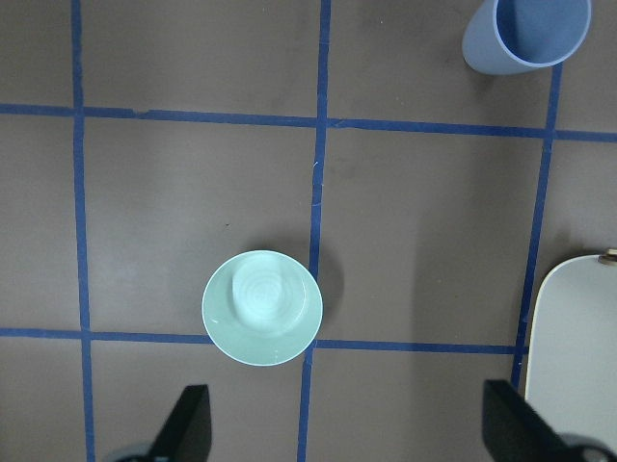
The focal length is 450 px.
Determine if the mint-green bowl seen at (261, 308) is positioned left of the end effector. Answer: Yes
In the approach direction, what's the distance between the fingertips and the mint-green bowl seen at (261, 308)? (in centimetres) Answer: 32.4 cm
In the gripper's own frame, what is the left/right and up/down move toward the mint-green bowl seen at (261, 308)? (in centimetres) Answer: Left 6.6 cm, down 6.3 cm
